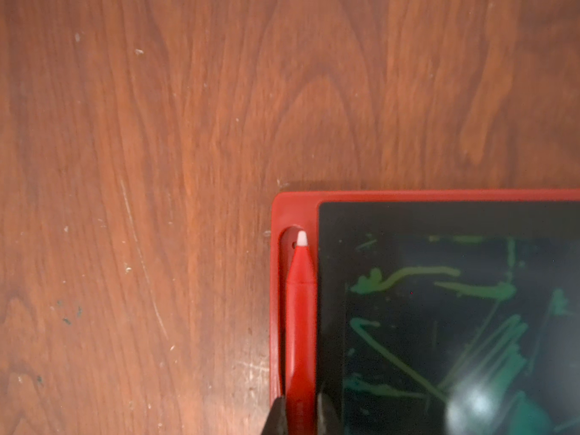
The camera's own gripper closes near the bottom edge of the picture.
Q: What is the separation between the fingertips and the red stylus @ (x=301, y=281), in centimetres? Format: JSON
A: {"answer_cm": 4.4}
